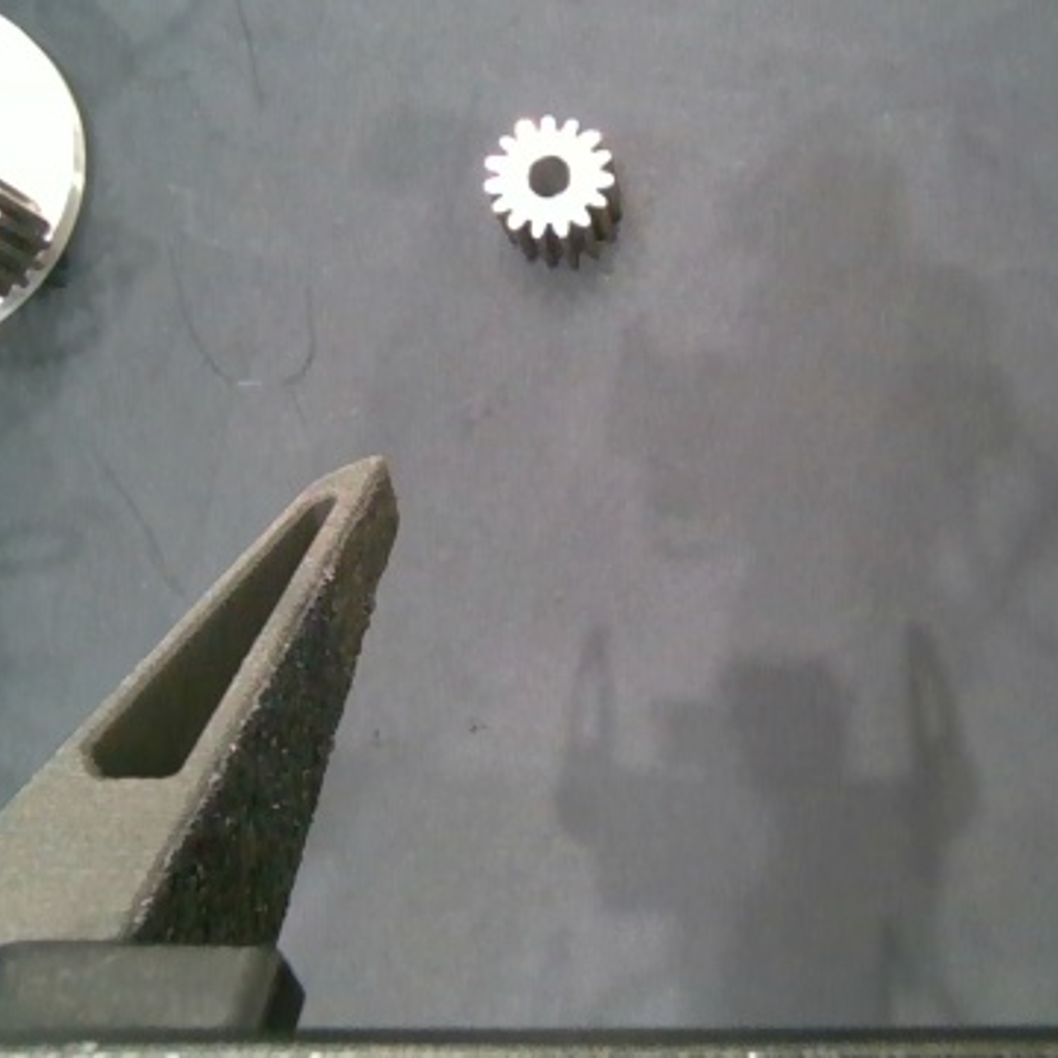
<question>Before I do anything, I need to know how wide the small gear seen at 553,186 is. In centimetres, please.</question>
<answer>roughly 4.1 centimetres</answer>
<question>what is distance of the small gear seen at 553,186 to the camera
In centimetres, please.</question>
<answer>roughly 31.7 centimetres</answer>
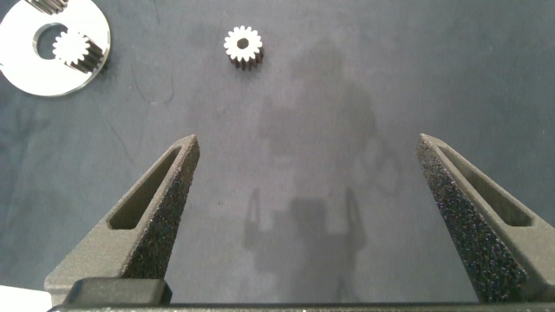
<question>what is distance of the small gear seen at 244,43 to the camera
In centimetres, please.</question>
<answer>roughly 32.5 centimetres</answer>
